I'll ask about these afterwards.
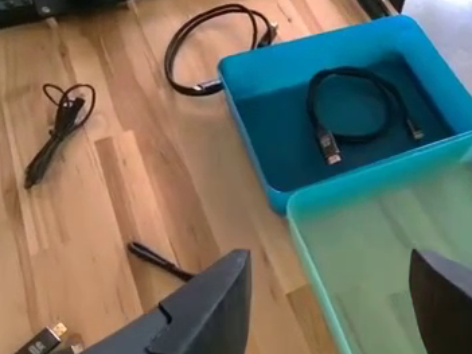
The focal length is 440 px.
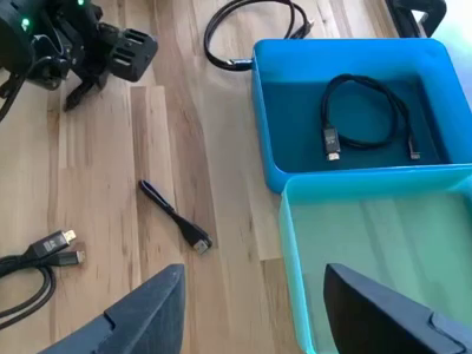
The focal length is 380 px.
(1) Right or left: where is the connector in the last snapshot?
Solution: Left
